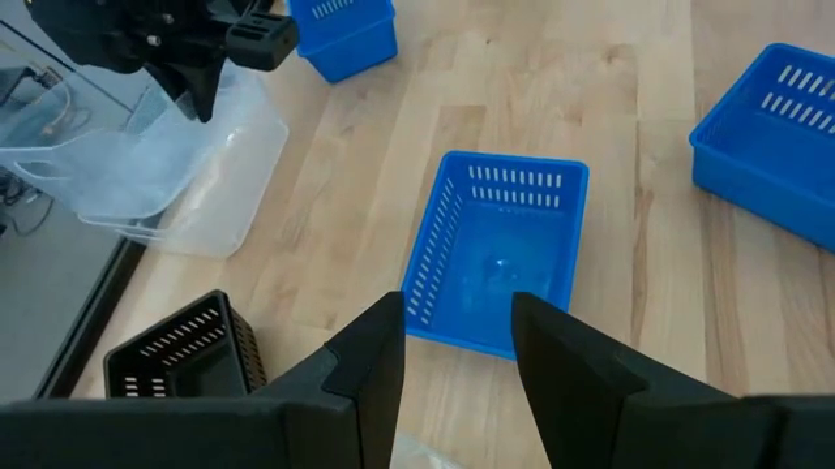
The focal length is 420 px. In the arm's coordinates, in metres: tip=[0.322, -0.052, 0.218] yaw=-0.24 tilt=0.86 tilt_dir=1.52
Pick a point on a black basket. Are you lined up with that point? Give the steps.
Black basket: pixel (189, 358)
Going straight down, the gripper lands at: (503, 410)
Error right in the image ≈ -0.272 m
Error up in the image ≈ 0.048 m
Image right, in the arm's axes = (cos(yaw), sin(yaw)) = (cos(-0.24), sin(-0.24)) = (0.971, -0.238)
Image up, in the arm's axes = (-sin(yaw), cos(yaw)) = (0.238, 0.971)
Move = error right × image right + error up × image up = -0.272 × (0.971, -0.238) + 0.048 × (0.238, 0.971) = (-0.253, 0.111) m
New position = tip + move = (0.322, -0.052) + (-0.253, 0.111) = (0.069, 0.059) m
Length of the move = √((-0.253)² + 0.111²) = 0.276 m
Lined up (within 0.02 m)? 0.276 ≥ 0.02, so no
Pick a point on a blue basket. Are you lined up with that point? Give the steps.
Blue basket: pixel (763, 137)
Going straight down, the gripper lands at: (503, 410)
Error right in the image ≈ 0.227 m
Error up in the image ≈ 0.199 m
Image right, in the arm's axes = (cos(yaw), sin(yaw)) = (cos(-0.24), sin(-0.24)) = (0.971, -0.238)
Image up, in the arm's axes = (-sin(yaw), cos(yaw)) = (0.238, 0.971)
Move = error right × image right + error up × image up = 0.227 × (0.971, -0.238) + 0.199 × (0.238, 0.971) = (0.268, 0.139) m
New position = tip + move = (0.322, -0.052) + (0.268, 0.139) = (0.590, 0.087) m
Length of the move = √(0.268² + 0.139²) = 0.302 m
Lined up (within 0.02 m)? 0.302 ≥ 0.02, so no
